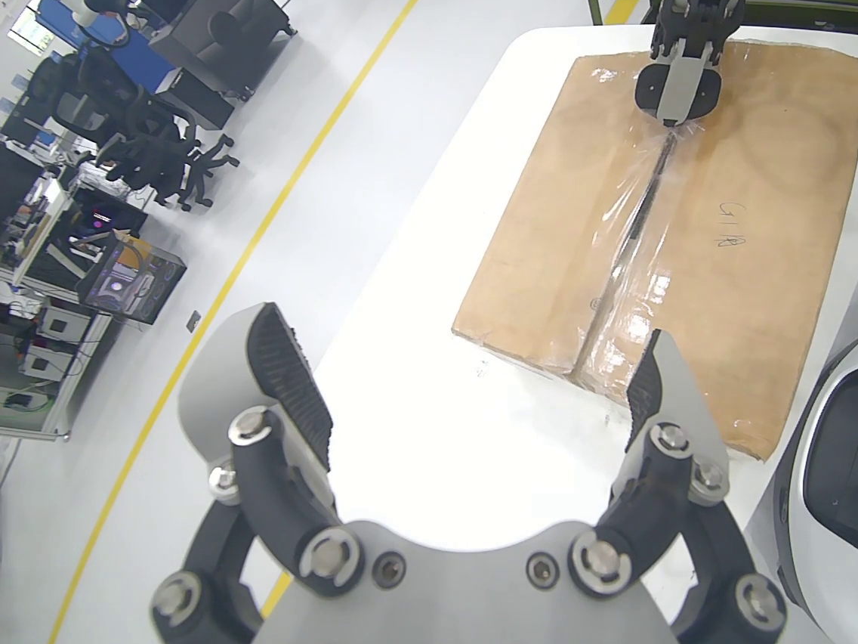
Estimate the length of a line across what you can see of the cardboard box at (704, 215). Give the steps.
True size ≈ 24.7 cm
Endpoints: (534, 148), (831, 266)
Apparent size = √((831 − 534)² + (266 − 148)²) = 320 px
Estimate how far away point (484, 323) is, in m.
0.310
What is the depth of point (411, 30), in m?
2.113
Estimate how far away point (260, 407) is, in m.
0.082
